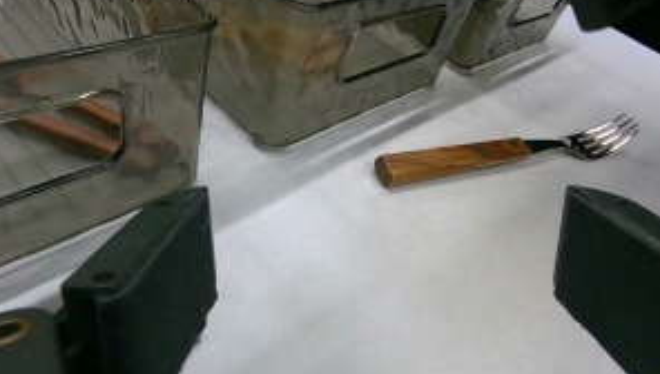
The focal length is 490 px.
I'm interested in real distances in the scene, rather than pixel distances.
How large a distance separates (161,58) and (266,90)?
6.9 centimetres

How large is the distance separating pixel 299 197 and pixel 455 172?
3.35 inches

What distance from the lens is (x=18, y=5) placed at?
0.876ft

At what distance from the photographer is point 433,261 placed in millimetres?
212

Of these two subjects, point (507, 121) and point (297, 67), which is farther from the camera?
point (507, 121)

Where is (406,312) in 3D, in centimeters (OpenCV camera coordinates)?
(3.0, 5.0, 19.0)

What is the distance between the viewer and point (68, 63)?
0.13m

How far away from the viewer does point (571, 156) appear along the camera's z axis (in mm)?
303

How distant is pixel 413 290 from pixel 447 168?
0.07m

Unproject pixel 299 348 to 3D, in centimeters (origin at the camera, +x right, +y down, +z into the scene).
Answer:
(-1.0, 5.6, 16.9)

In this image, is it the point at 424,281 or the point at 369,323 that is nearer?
the point at 369,323

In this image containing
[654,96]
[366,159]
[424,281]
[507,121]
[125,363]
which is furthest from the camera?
[654,96]

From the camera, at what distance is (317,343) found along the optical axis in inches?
6.76

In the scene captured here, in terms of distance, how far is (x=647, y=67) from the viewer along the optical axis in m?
0.46

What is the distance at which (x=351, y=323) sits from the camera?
0.18 metres

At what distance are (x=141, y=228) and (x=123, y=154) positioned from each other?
0.10m

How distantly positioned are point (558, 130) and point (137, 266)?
31.8cm

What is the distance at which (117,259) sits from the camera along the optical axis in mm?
71

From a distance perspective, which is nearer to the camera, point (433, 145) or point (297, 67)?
point (297, 67)

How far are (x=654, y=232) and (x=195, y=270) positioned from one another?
7.8 centimetres

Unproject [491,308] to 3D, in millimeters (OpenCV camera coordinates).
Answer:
(68, 51, 201)

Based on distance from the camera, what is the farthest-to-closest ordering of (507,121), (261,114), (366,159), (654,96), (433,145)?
1. (654,96)
2. (507,121)
3. (433,145)
4. (366,159)
5. (261,114)

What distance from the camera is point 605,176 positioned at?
296mm
